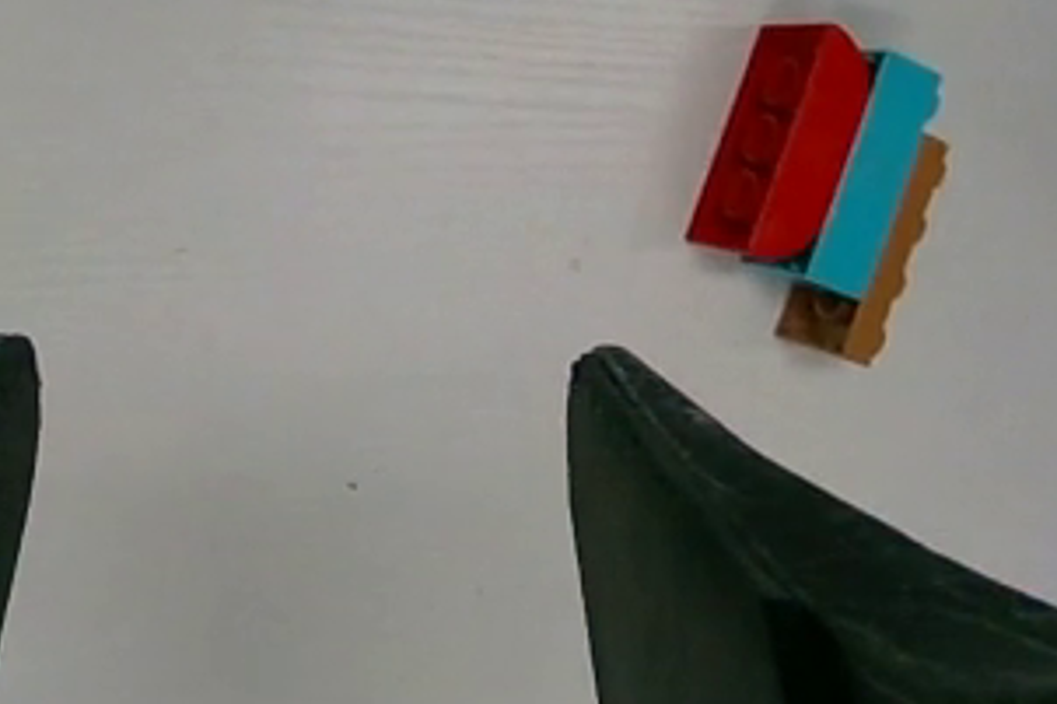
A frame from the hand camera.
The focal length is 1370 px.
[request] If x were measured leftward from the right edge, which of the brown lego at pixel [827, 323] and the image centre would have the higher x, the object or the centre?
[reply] the centre
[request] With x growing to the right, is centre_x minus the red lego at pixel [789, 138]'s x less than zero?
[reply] yes
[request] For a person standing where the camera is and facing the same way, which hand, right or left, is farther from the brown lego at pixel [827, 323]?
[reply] left
